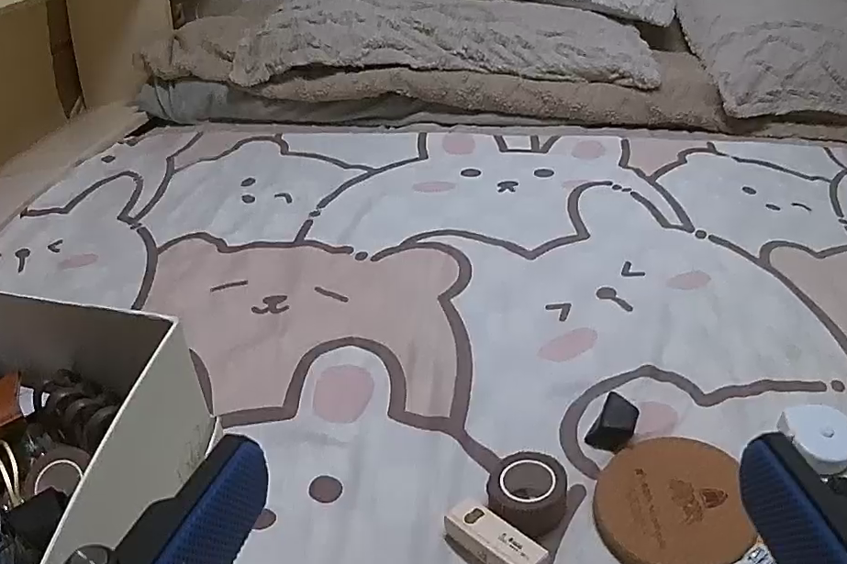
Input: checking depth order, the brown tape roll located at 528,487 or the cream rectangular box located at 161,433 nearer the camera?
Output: It's the cream rectangular box.
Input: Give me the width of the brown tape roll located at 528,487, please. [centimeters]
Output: Looks like 4 centimeters.
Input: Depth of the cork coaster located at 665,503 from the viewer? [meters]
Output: Around 0.28 meters.
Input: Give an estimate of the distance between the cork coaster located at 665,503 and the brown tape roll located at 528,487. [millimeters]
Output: That's roughly 78 millimeters.
